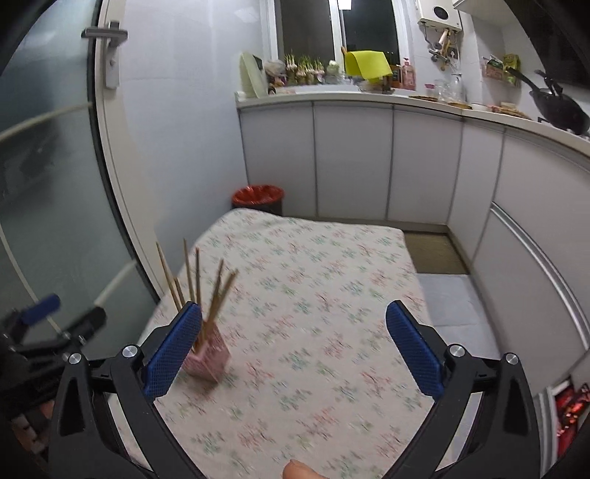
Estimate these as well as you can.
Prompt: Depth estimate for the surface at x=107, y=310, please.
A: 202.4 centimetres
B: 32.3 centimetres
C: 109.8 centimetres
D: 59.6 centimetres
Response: B

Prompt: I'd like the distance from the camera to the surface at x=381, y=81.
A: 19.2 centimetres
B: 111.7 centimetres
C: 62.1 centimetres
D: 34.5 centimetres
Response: B

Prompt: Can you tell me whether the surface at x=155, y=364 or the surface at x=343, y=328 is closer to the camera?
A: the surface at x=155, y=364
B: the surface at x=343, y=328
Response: A

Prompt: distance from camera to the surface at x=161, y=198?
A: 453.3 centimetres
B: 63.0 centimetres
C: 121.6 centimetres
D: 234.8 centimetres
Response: B

